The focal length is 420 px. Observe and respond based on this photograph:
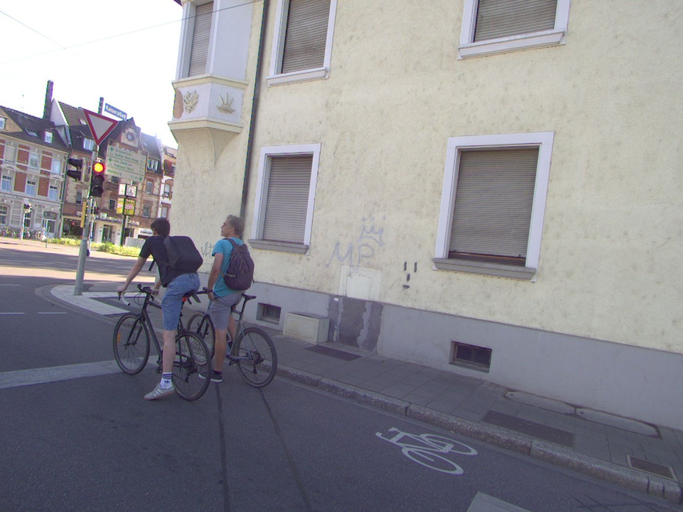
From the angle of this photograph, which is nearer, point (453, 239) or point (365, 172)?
point (453, 239)

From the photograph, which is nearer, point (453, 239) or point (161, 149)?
point (453, 239)

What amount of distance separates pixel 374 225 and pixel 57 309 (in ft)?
20.9

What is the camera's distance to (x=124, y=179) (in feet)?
35.0

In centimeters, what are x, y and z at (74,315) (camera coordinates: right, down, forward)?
(-502, 108, 778)

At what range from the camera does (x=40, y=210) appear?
5194 cm

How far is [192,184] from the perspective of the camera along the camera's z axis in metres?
9.98

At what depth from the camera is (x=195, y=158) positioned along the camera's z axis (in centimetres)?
988

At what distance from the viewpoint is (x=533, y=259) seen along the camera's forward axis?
20.1ft

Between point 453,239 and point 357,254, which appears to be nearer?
point 453,239

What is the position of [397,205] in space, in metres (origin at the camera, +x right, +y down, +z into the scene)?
(0.96, -0.82, 7.25)

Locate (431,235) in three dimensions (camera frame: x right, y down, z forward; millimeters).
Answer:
(1475, -327, 6949)

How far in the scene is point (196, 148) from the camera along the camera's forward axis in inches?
385

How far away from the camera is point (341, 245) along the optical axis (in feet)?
25.6

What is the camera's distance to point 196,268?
4.36 m

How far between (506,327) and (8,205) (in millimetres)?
60058

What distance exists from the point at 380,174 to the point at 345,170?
29.2 inches

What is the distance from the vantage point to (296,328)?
7563 mm

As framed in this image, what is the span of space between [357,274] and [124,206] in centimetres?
3094

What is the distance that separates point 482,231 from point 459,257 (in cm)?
54

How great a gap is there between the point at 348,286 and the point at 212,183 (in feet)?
13.8

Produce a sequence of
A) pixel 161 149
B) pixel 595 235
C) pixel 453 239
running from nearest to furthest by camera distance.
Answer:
1. pixel 595 235
2. pixel 453 239
3. pixel 161 149

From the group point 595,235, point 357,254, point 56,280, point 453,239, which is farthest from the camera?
point 56,280
